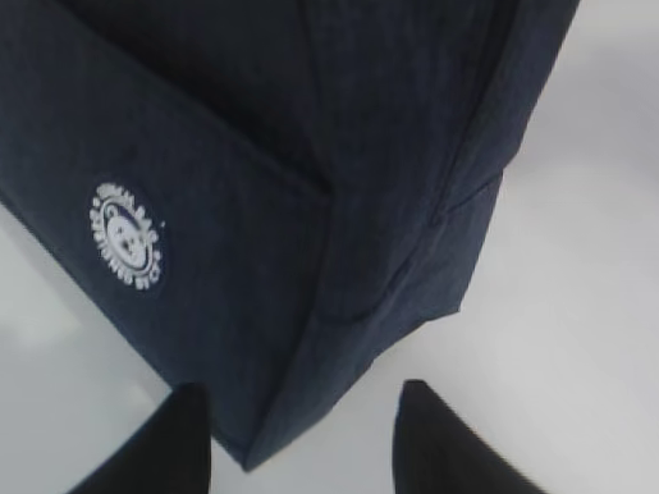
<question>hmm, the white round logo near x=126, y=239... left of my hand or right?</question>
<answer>left</answer>
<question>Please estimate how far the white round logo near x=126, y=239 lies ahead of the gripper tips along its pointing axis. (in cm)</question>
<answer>Approximately 6.8 cm.</answer>
